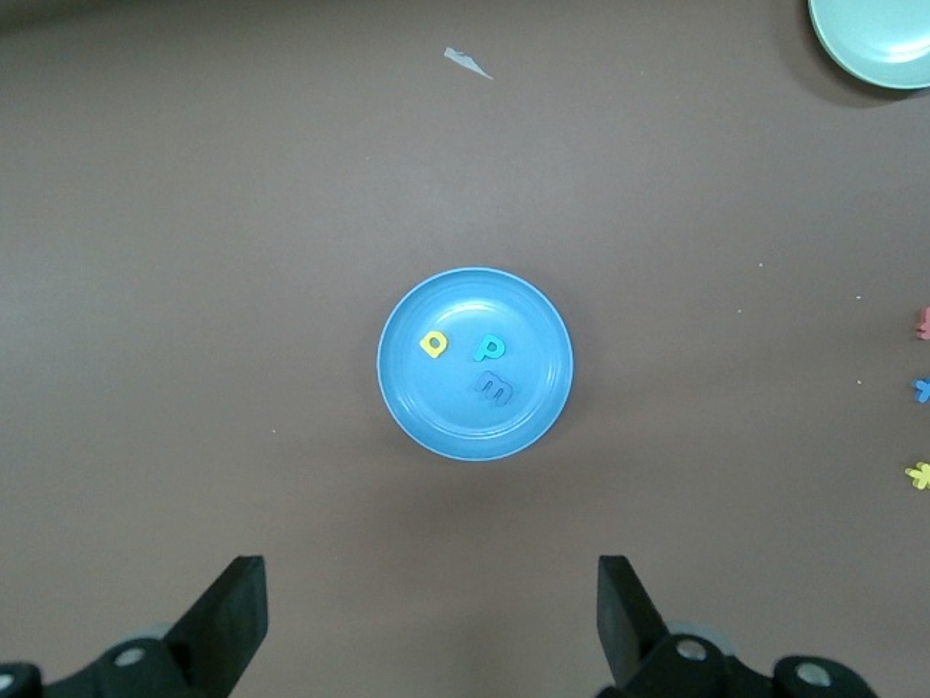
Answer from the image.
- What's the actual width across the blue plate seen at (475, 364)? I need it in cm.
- ~19.7 centimetres.
